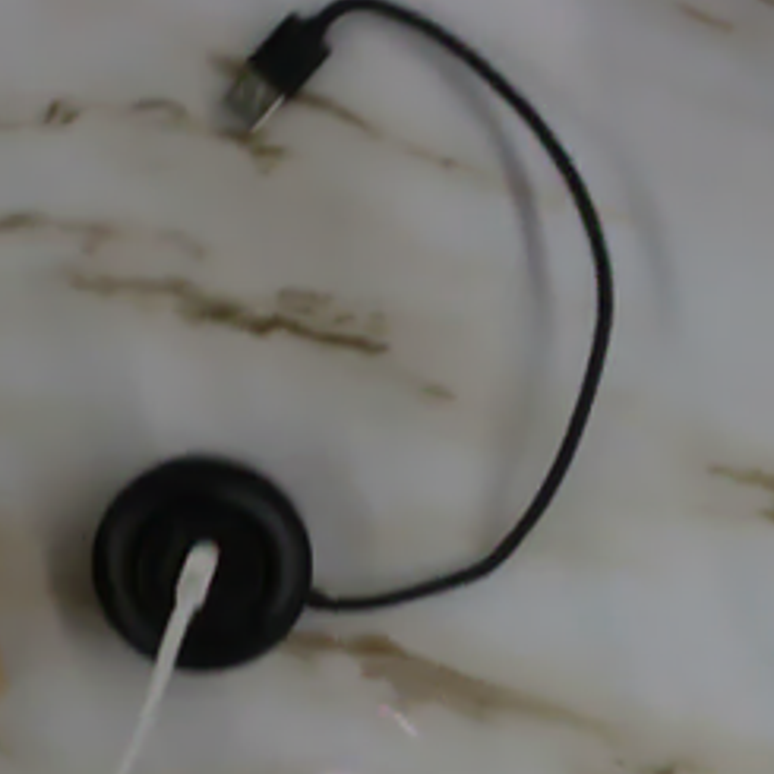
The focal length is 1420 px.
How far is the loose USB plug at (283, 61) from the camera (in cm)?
36.4
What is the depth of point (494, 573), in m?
0.393
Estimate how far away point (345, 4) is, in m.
0.377
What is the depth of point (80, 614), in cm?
40.1
